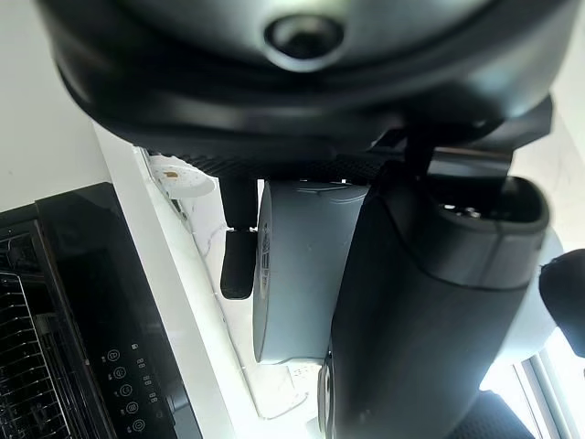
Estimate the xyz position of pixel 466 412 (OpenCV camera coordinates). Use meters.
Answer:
(0.038, 0.043, 0.066)

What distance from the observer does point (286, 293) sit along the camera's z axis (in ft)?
0.291

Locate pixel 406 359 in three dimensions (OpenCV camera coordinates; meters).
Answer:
(0.023, 0.029, 0.063)

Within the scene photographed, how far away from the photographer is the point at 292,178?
0.332ft

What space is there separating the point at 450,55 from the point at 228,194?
11.2 centimetres

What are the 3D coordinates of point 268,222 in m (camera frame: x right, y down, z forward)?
(-0.013, -0.003, 0.099)

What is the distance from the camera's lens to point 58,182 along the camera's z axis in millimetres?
394

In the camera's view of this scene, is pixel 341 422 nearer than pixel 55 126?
Yes

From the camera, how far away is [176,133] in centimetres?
5.2

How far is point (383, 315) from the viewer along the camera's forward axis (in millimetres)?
62

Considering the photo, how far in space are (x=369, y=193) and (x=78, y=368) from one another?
48.7 centimetres

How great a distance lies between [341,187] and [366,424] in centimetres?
7.2

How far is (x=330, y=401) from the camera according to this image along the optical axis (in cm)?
8.3

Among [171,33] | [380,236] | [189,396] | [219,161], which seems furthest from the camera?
[189,396]

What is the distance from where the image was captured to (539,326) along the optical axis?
98 mm

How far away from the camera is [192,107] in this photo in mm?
48

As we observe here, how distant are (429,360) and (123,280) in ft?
1.423

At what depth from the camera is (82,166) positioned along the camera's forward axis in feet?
1.318

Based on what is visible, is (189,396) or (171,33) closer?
(171,33)

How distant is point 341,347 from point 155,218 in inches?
15.22

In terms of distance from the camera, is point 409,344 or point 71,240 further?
point 71,240

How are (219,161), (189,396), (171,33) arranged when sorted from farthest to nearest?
(189,396) → (219,161) → (171,33)

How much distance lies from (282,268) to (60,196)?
0.453 meters
